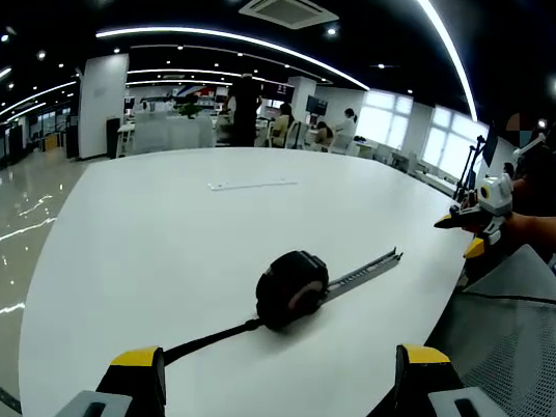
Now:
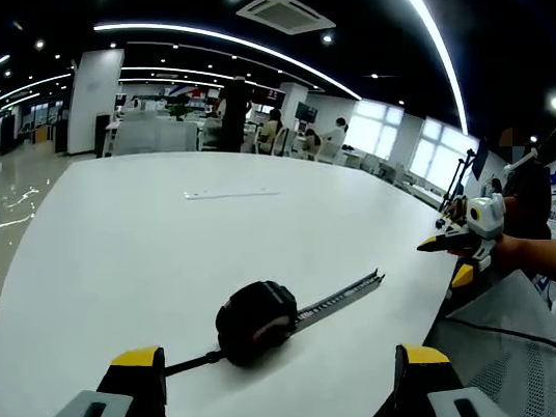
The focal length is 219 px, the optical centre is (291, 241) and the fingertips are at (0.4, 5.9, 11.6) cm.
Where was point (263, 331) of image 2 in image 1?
[300, 296]
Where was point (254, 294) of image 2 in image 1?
[291, 261]
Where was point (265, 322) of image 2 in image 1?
[301, 286]
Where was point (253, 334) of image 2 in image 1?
[290, 299]
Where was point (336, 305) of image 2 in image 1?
[360, 279]
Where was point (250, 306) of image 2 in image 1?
[288, 272]
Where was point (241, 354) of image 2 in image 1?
[277, 320]
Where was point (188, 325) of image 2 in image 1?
[218, 305]
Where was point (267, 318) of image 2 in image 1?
[303, 283]
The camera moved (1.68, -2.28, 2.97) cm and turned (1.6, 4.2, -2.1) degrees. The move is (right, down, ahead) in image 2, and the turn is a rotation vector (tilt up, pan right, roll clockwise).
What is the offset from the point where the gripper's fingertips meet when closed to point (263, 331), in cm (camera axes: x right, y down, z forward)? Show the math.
Match in image 1: (300, 296)
Lens distortion: too large to triangulate
Depth by eye ≈ 19.6 cm
Right of the camera ≈ -2.6 cm
Down from the camera ≈ 8.6 cm
From the fingertips = (right, down, depth) - fingertips = (-2.6, 8.6, 19.6) - (0.4, 5.9, 11.6) = (-3.0, 2.7, 8.0) cm
Would closing now pinch that exact spot? no
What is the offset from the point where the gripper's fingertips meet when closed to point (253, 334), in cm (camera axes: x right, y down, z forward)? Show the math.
Match in image 1: (290, 299)
Lens distortion: too large to triangulate
Depth by eye ≈ 18.7 cm
Right of the camera ≈ -3.5 cm
Down from the camera ≈ 8.6 cm
From the fingertips = (right, down, depth) - fingertips = (-3.5, 8.6, 18.7) - (0.4, 5.9, 11.6) = (-3.9, 2.7, 7.1) cm
Would closing now pinch that exact spot? no
